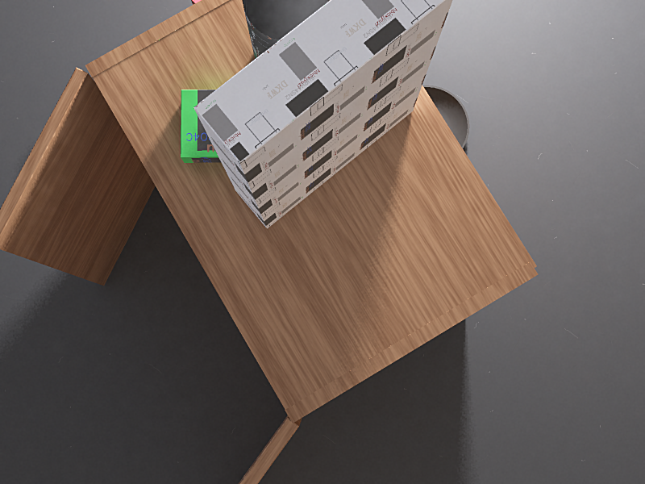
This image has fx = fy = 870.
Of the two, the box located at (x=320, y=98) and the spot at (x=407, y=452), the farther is the spot at (x=407, y=452).
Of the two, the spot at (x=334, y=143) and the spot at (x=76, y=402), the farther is the spot at (x=76, y=402).
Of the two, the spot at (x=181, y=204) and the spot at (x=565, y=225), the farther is the spot at (x=565, y=225).
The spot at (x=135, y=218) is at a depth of 1.3 meters.
